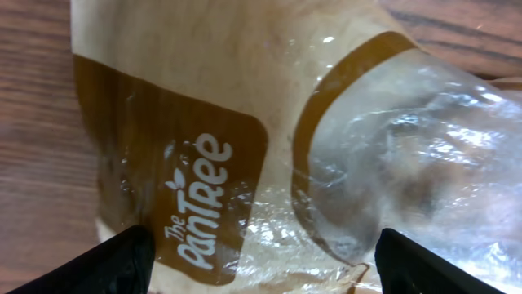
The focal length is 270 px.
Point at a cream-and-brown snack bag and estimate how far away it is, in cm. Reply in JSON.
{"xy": [192, 91], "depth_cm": 7.9}
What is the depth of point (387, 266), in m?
0.088
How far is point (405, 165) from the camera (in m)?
0.097
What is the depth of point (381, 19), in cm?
8.1
